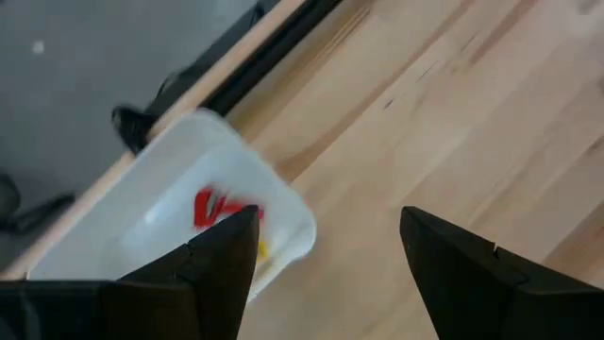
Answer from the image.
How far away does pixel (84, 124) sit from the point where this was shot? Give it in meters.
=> Around 1.032 m
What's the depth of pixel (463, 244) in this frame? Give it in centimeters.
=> Around 7.6 cm
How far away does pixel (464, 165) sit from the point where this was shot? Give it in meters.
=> Around 0.303 m
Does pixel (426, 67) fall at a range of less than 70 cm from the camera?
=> Yes
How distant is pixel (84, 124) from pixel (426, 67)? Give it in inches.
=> Around 44.7 in
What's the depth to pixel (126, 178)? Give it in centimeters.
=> Around 23.3 cm
